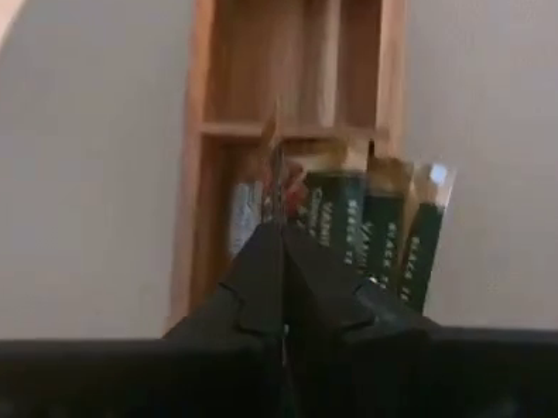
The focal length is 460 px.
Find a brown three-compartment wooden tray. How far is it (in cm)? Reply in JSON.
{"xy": [300, 14], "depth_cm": 21.0}
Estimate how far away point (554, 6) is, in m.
0.20
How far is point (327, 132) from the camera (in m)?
0.16
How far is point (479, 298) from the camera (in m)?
0.19
